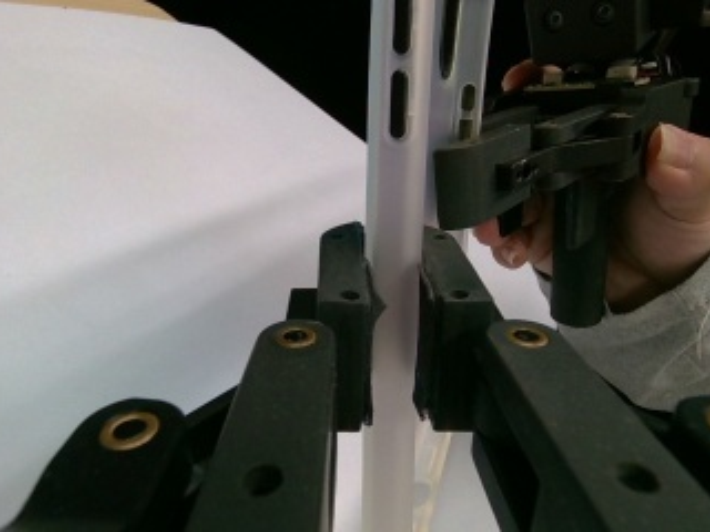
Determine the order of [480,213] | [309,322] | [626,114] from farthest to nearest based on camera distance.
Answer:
[626,114]
[480,213]
[309,322]

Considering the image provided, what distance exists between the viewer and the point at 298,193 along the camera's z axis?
0.38m

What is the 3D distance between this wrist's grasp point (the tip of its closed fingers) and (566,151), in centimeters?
9.1

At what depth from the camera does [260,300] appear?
0.901 ft

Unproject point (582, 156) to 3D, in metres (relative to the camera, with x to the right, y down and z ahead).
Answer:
(0.078, -0.037, 0.164)

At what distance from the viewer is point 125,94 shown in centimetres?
36.0

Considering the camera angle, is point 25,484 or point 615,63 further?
point 615,63

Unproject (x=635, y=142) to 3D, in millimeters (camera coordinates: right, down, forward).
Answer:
(106, -47, 182)

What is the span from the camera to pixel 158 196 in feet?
0.97

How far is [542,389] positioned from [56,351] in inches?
7.75

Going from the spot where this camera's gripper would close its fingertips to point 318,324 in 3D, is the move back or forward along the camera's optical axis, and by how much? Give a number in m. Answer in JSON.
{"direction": "back", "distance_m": 0.035}

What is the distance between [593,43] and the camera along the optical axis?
0.676ft

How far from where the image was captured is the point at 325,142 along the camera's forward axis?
1.591 feet

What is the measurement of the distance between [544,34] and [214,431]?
0.22 metres

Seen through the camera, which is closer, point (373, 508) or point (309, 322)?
point (309, 322)

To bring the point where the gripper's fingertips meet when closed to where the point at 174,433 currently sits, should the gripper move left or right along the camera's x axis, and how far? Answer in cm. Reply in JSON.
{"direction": "left", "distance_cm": 3.1}

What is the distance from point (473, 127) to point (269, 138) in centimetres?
30.8

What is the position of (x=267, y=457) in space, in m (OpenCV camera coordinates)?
(-0.010, 0.021, 0.053)

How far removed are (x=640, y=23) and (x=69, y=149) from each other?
30.3 centimetres

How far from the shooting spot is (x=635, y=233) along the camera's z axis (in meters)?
0.23

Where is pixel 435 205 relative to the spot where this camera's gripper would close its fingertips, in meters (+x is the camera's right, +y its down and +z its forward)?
(0.016, -0.026, 0.033)

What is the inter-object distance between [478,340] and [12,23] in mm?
431

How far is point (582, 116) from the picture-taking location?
172 millimetres

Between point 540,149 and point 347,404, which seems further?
point 540,149

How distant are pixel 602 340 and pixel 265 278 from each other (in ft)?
0.65

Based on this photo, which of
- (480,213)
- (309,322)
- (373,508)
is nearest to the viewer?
(309,322)

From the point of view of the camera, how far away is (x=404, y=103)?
8.6 cm
